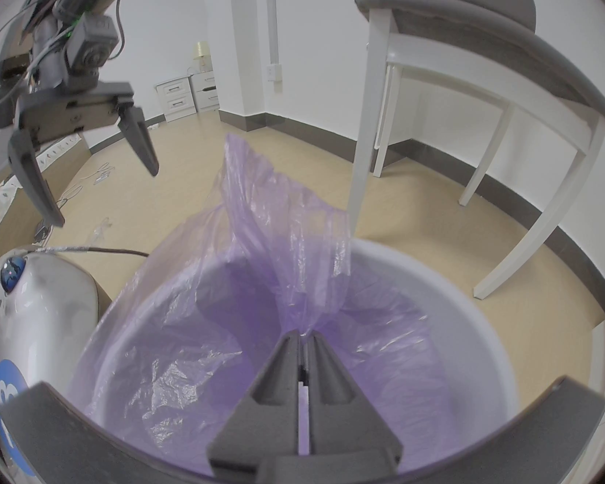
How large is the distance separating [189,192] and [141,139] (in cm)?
53.3

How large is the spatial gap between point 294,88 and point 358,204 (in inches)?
30.68

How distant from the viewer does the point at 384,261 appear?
0.367 ft

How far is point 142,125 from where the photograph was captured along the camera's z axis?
0.411ft

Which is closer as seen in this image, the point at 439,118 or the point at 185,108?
the point at 439,118

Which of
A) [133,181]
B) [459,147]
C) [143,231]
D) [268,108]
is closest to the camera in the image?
[143,231]

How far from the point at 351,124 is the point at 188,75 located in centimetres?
214.8

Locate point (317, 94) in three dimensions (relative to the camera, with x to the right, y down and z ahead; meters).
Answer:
(0.064, -0.610, 0.652)

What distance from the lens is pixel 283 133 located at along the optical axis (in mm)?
956

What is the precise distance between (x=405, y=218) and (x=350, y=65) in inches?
21.38

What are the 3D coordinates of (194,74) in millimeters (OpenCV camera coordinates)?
(-1194, -1842, 1445)

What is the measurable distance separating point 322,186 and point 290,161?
0.742ft

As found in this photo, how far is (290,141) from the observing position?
875 millimetres

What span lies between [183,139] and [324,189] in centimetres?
112.9

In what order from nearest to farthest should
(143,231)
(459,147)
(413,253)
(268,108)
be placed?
(413,253) < (143,231) < (459,147) < (268,108)

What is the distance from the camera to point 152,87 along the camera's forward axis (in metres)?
1.368

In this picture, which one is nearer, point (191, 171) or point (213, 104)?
point (191, 171)

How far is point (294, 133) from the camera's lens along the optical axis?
2.915 feet

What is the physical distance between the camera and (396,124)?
0.574m

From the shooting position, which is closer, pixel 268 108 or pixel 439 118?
pixel 439 118

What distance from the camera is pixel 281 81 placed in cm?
76.1

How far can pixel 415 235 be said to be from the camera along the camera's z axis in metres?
0.444

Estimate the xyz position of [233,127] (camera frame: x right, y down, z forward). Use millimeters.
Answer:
(-480, -789, 1125)
